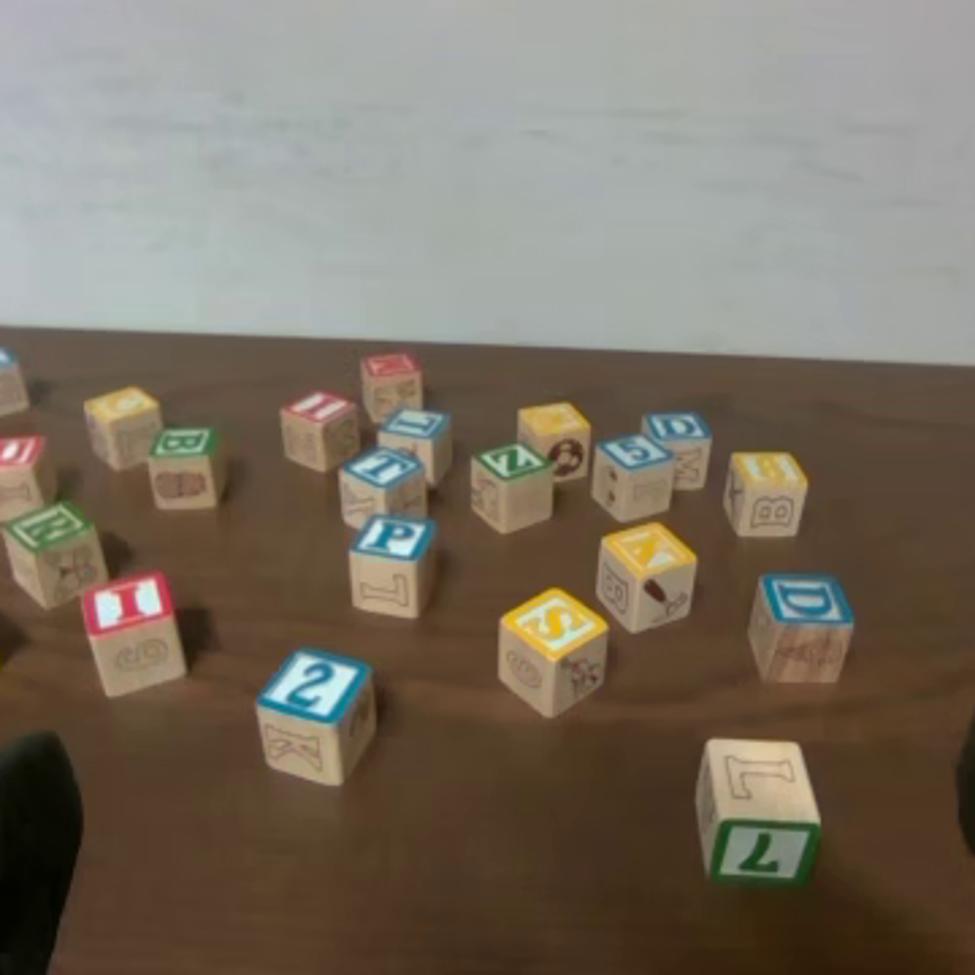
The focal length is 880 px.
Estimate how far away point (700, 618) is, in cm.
36.7
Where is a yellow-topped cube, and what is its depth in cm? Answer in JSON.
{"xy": [553, 645], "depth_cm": 30.6}
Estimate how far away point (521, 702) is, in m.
0.325
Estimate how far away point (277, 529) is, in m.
0.419
